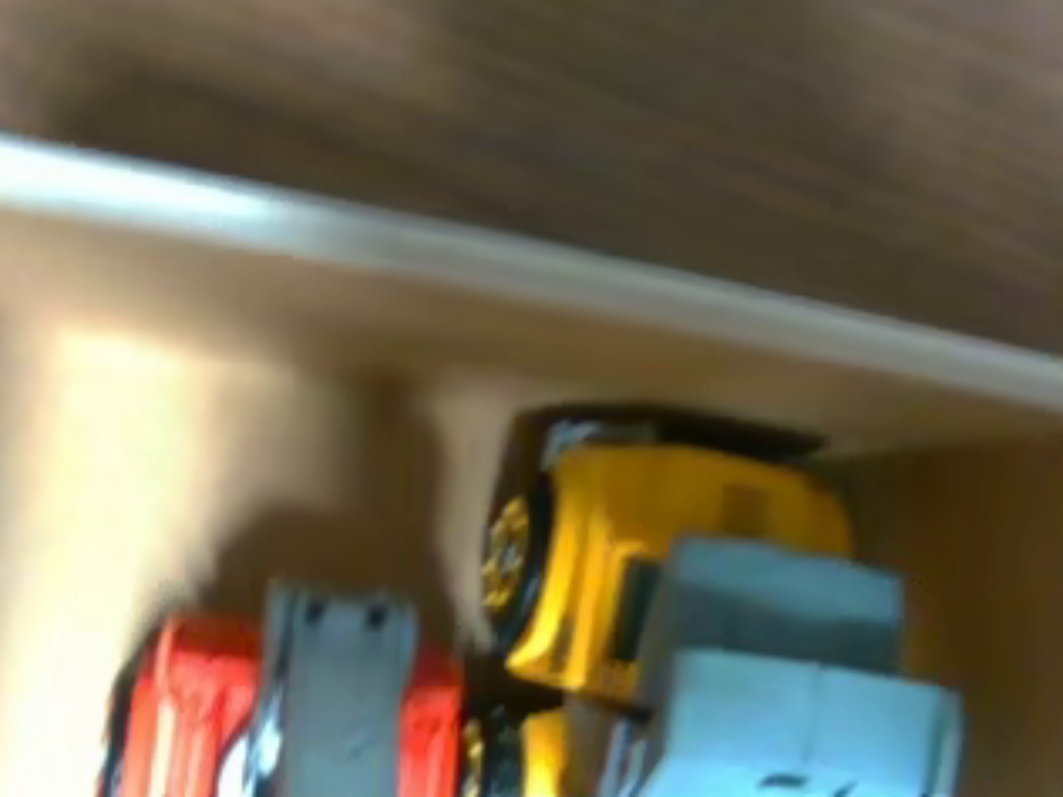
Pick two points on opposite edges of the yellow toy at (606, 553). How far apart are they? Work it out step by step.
Actual size: about 5.4 cm
Opposite edges: (493, 630), (747, 458)
Apparent size = sqrt((747 - 493)^2 + (630 - 458)^2) = 307 px
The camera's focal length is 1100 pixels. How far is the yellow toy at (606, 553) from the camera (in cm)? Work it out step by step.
Depth = focal length * actual size / apparent size = 1100 * 5.4 / 307 = 19.3 cm
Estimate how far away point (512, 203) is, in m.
0.23
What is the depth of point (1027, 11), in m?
0.24
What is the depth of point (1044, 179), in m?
0.24
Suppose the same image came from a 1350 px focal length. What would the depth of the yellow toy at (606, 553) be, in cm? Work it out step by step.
Depth = focal length * actual size / apparent size = 1350 * 5.4 / 307 = 23.7 cm
